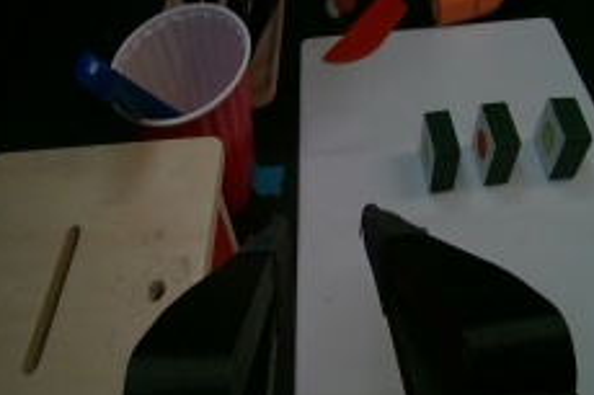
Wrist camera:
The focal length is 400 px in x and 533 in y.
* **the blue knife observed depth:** 0.20 m.
